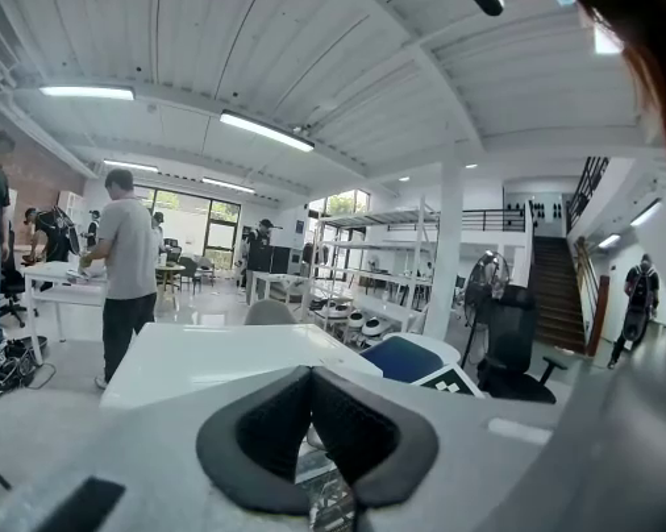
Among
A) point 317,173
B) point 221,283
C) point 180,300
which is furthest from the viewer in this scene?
point 221,283

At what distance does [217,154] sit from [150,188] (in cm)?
216.5

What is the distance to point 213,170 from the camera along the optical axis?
3.408 metres

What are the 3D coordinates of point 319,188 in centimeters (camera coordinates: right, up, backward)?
(-31.0, 185.4, -458.2)

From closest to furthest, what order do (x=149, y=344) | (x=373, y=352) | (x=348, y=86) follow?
(x=149, y=344) → (x=373, y=352) → (x=348, y=86)

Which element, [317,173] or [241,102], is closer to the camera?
[241,102]

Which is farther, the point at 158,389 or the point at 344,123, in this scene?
the point at 344,123

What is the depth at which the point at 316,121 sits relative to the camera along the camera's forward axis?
2.326 meters

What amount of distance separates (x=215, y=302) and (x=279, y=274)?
64.61 inches

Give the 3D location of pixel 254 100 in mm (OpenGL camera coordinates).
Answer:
(-887, 2003, -1859)

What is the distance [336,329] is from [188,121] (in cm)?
383.6

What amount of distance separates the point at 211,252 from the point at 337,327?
11.560ft

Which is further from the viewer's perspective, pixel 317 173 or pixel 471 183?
pixel 471 183

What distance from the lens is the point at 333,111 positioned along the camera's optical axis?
2.100m

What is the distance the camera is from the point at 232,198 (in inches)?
171.17

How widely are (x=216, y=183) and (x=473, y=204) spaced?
8.588m

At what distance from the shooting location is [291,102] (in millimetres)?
1925

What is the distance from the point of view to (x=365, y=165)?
3380 millimetres

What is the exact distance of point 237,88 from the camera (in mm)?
1631

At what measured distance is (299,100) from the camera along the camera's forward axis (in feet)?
6.258

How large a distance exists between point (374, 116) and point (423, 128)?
2.104 ft

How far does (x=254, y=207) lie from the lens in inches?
183.86

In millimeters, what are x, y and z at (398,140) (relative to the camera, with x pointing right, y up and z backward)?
(951, 1764, -2507)
